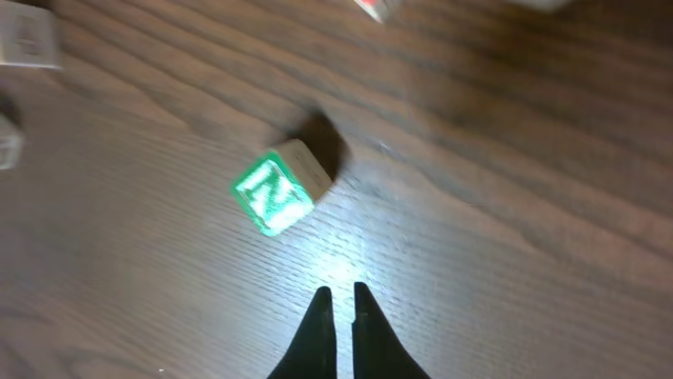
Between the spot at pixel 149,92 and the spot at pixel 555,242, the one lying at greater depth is the spot at pixel 149,92.
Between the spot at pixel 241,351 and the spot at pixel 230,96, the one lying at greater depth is the spot at pixel 241,351.
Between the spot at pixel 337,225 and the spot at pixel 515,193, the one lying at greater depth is the spot at pixel 337,225.
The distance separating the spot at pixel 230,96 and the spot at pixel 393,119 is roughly 8 cm.
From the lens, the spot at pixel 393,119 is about 15 cm away.
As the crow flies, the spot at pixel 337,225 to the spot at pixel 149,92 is 12 cm.
